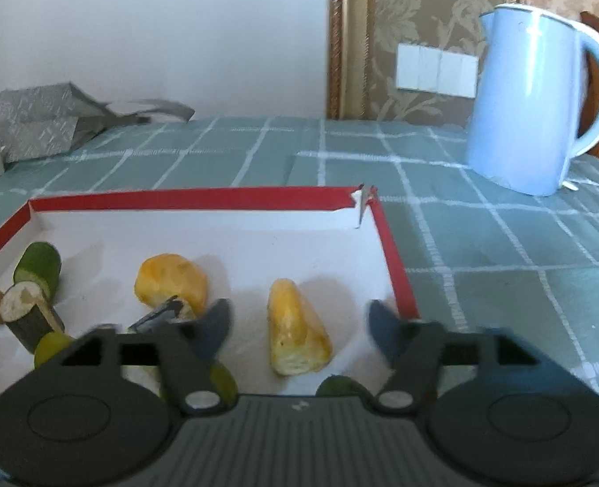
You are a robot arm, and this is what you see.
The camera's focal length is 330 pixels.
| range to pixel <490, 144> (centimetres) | 34.5 |
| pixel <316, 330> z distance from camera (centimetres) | 14.5 |
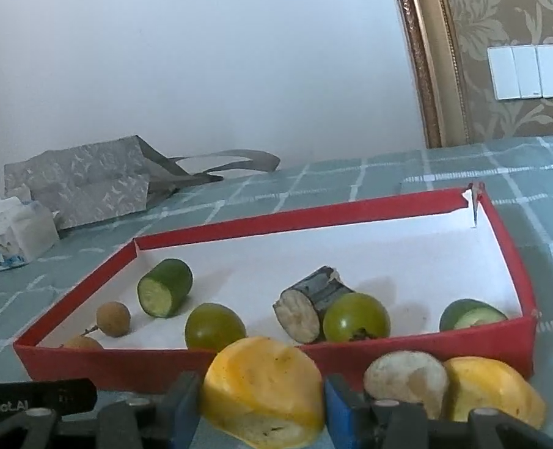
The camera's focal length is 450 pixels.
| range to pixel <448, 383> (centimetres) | 15.9 |
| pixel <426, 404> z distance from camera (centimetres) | 15.1 |
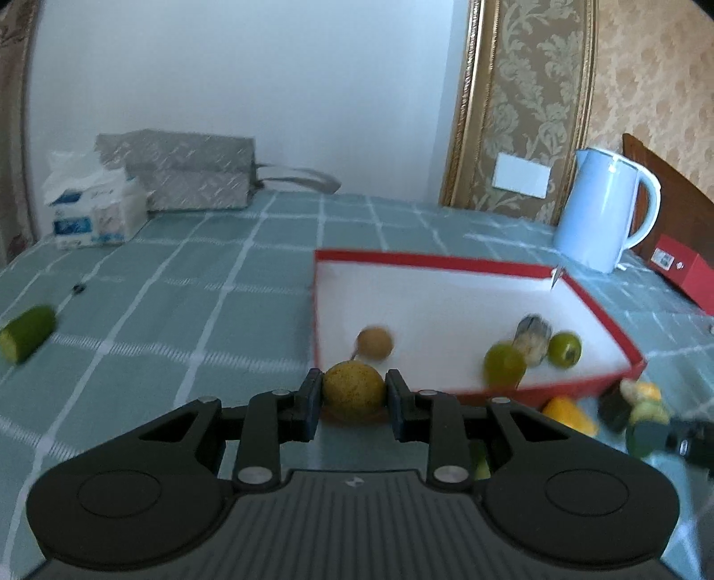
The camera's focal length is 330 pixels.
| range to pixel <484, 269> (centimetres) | 36.7 |
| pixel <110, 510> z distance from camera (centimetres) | 4.0 |
